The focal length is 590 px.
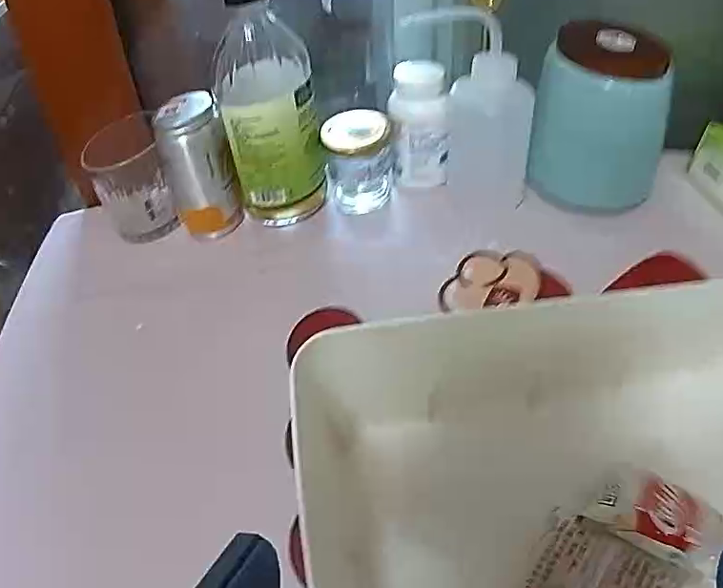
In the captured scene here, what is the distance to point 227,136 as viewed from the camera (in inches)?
16.48

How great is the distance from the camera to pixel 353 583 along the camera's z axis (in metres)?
0.266

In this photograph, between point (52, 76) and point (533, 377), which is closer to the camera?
point (533, 377)

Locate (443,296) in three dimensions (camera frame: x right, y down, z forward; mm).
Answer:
(57, 2, 407)

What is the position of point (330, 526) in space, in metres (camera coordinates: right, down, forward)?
(-0.017, 0.106, 0.257)

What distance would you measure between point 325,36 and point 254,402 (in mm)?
298

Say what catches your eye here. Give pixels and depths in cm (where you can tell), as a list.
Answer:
- glass (134, 180)
- blue canister (601, 118): 38.8 cm
- red label (667, 514): 24.7 cm

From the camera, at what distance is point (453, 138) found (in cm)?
42.5

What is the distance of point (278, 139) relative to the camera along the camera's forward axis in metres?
0.414

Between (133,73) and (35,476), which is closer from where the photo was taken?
(35,476)

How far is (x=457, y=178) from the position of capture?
1.477ft

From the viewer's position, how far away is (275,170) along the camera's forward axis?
1.416ft

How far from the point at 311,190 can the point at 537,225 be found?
0.180 m

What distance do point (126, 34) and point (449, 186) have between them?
1.017 ft

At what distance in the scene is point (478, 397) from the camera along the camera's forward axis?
32.8cm

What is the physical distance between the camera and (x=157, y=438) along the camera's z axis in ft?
1.180

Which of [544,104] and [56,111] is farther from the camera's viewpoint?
[56,111]
